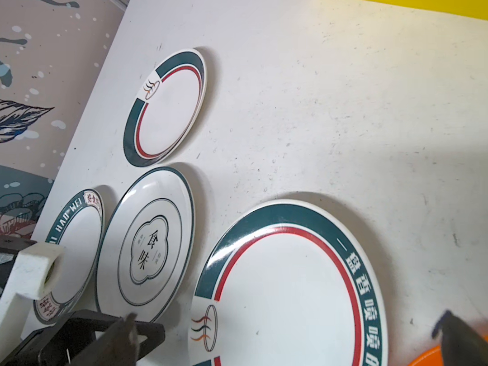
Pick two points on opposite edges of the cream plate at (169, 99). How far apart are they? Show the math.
Actual size ≈ 17.6 cm
Edge pixels: (141, 166), (189, 49)
Apparent size = √((189 − 141)² + (166 − 49)²) = 126 px
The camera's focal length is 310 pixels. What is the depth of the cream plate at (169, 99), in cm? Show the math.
Depth = focal length × actual size / apparent size = 310 × 17.6 / 126 = 43.3 cm
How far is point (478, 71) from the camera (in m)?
0.23
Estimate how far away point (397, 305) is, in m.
0.21
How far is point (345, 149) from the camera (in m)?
0.27
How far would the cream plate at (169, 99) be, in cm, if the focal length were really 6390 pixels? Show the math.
Depth = focal length × actual size / apparent size = 6390 × 17.6 / 126 = 892.6 cm
